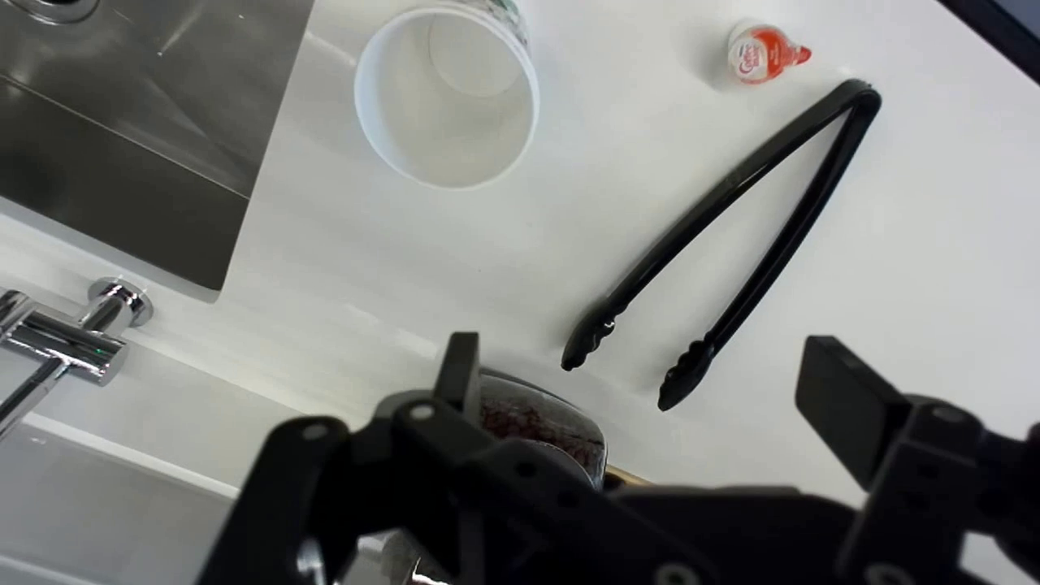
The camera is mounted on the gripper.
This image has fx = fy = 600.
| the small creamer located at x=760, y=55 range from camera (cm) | 34.9 |
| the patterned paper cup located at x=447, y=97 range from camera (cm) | 37.1 |
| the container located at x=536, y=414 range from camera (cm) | 50.2 |
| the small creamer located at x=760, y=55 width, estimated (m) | 0.037 |
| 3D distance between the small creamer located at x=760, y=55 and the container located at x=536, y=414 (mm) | 313 |
